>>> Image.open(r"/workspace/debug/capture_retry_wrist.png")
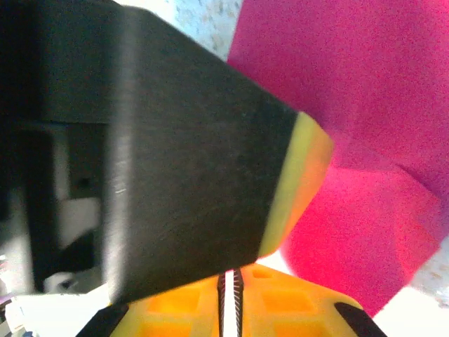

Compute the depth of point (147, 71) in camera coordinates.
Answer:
The depth is 4.2 cm.
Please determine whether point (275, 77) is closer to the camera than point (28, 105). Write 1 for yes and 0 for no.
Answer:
0
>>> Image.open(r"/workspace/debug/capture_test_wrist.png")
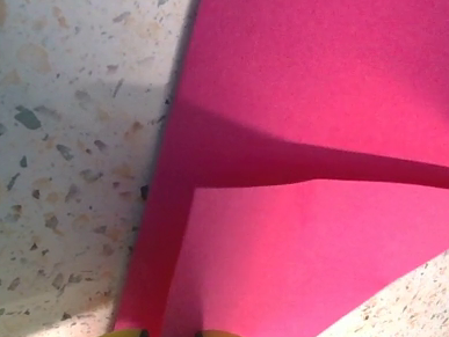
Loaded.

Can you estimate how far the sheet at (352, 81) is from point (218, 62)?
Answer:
My estimate is 3.6 cm.
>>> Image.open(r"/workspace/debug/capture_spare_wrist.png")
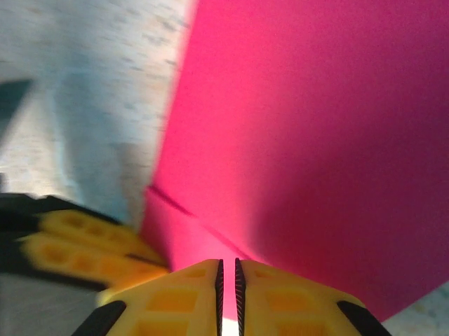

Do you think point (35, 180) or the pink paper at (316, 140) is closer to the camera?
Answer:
The pink paper at (316, 140), I think.
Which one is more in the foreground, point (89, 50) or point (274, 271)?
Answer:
Closer: point (274, 271)
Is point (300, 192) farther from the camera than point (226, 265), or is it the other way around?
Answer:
I'd go with point (226, 265).
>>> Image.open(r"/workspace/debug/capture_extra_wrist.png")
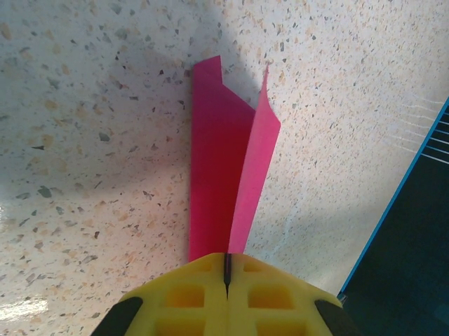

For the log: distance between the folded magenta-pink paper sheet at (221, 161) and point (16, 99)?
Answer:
About 8.4 cm apart.
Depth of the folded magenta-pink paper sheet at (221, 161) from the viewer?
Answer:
Roughly 13.6 cm.
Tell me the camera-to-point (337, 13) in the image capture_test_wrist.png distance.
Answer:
Close to 10.2 cm.
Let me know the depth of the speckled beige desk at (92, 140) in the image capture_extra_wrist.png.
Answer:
9.5 cm.
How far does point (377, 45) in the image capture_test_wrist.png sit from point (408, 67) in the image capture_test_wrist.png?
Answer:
About 1.3 cm, straight-line.
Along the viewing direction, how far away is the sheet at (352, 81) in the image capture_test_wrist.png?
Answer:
The depth is 11.1 cm.
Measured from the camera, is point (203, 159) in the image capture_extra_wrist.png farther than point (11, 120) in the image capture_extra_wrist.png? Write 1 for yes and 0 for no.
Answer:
1
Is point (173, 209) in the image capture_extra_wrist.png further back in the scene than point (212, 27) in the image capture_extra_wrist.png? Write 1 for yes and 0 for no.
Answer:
1
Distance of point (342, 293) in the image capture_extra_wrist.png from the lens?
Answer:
Maybe 62.9 cm.
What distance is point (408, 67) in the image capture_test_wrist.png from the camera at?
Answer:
Estimated at 11.8 cm.
